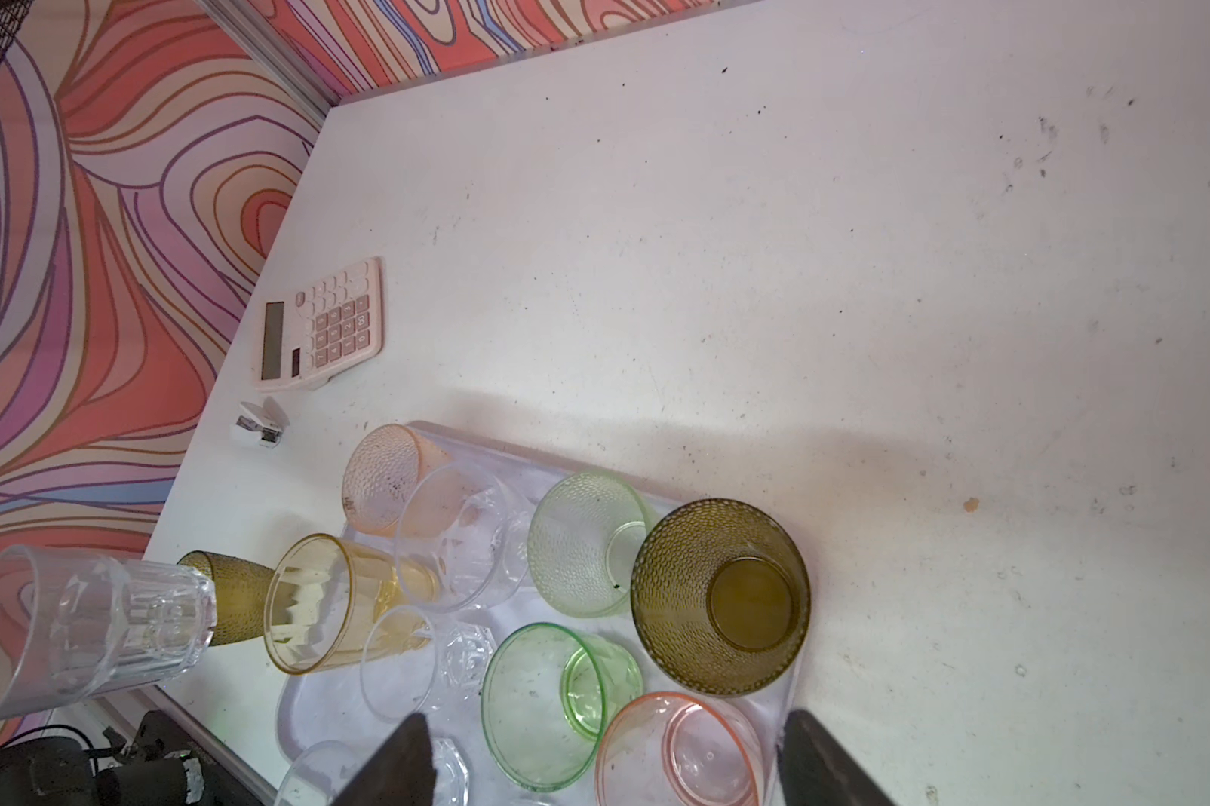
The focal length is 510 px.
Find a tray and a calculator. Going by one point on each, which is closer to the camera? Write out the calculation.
Tray: pixel (323, 711), depth ≈ 41.6 cm
Calculator: pixel (323, 325), depth ≈ 53.6 cm
Compare the depths: 41.6 < 53.6
Closer to the camera: tray
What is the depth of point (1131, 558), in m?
0.24
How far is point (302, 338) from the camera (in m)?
0.54
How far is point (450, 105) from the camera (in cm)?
58.8
